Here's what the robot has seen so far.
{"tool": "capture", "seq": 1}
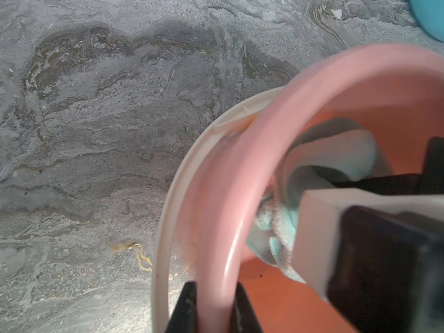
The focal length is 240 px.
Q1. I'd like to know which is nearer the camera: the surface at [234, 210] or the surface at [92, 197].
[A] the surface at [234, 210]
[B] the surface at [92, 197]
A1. [A]

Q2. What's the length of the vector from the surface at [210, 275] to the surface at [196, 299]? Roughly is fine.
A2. 13 mm

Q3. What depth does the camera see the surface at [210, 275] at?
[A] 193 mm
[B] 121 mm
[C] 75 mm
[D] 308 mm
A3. [C]

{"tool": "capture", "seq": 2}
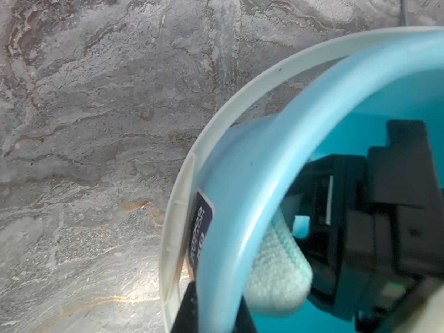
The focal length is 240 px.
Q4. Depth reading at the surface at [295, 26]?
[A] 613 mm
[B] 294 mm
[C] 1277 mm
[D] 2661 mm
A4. [B]

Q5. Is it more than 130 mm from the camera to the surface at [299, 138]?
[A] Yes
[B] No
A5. [B]

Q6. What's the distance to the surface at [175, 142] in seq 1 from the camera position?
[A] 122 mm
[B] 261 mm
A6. [B]

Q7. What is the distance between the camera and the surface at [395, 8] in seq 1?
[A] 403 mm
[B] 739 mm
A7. [A]

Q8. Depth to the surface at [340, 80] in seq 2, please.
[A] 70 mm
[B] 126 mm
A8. [A]

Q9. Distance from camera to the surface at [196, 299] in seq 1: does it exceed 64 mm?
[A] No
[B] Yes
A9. [B]

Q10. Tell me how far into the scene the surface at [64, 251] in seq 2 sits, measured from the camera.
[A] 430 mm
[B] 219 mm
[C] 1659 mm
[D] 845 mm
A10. [B]

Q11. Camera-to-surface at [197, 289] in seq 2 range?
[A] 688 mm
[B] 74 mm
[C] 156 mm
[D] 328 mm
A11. [B]

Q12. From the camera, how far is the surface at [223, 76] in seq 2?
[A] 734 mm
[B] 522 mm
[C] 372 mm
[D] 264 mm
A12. [D]

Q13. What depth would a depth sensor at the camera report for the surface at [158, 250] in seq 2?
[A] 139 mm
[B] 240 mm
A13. [B]

